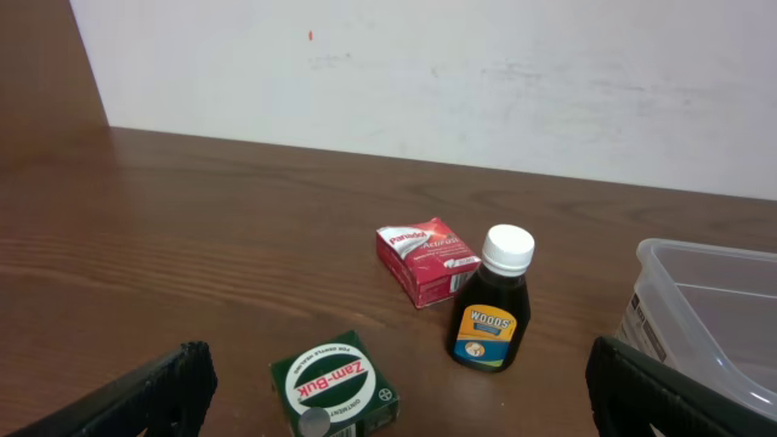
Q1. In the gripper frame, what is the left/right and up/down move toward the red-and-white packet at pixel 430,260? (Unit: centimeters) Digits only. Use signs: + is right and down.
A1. 3.4, 11.1

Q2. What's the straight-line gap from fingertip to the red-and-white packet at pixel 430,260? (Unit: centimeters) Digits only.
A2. 25.0

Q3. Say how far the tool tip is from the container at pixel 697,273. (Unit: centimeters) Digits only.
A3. 28.8

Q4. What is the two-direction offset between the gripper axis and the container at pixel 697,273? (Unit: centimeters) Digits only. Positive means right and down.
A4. 22.0, 8.6

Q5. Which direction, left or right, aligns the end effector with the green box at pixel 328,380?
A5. left

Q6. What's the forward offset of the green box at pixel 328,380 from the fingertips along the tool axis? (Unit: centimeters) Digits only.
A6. 10.6

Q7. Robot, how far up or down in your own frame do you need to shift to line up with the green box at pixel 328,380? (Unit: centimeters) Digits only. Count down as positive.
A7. 12.7

